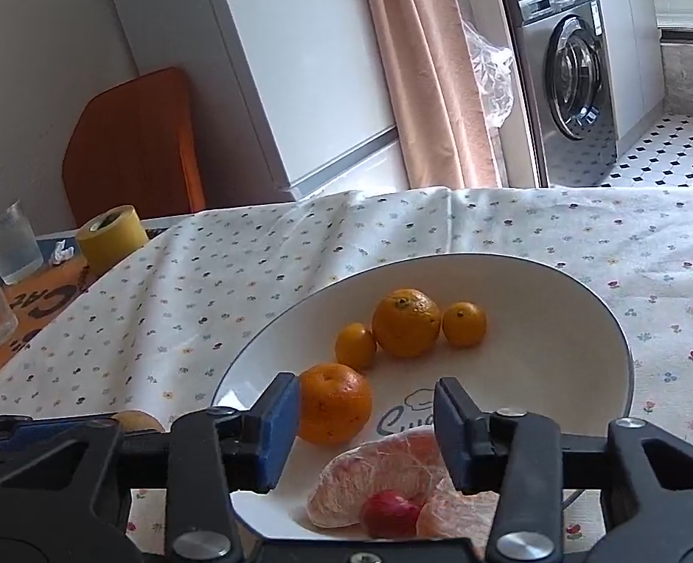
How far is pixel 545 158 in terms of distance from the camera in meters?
1.632

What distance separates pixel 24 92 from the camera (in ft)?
3.791

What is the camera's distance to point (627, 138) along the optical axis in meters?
2.028

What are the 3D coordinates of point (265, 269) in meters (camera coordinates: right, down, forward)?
(-0.070, -0.010, 0.475)

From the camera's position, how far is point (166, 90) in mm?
1116

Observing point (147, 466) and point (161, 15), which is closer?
point (147, 466)

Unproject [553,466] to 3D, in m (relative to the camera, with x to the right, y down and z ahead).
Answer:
(0.031, 0.028, 0.076)

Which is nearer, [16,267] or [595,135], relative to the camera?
[16,267]

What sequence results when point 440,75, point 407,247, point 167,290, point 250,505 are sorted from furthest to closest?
point 440,75, point 167,290, point 407,247, point 250,505

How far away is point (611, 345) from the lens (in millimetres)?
228

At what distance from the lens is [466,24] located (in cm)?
128.4

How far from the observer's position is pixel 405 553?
0.058 metres

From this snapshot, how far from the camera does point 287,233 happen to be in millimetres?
525

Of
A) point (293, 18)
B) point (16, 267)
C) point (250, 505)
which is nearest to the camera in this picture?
point (250, 505)

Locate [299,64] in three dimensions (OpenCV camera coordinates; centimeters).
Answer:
(-9.6, -43.3, 104.0)

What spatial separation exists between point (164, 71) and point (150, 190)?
28.3 centimetres

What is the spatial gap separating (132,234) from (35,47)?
94.4 centimetres

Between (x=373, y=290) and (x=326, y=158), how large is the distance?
846 millimetres

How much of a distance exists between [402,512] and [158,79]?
1179 mm

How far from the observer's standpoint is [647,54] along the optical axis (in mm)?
2057

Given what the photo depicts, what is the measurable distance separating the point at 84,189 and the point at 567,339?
50.38 inches

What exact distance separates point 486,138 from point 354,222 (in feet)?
3.171

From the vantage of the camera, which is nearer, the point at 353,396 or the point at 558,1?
the point at 353,396
